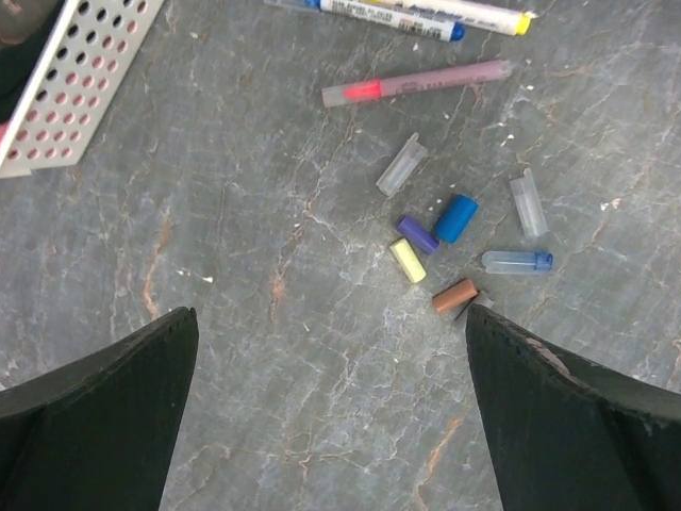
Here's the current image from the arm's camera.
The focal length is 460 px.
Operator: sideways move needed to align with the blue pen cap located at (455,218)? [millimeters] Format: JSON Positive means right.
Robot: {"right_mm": 81}
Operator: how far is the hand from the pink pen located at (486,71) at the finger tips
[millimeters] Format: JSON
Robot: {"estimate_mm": 211}
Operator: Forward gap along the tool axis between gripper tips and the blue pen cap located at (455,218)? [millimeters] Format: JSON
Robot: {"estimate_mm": 130}
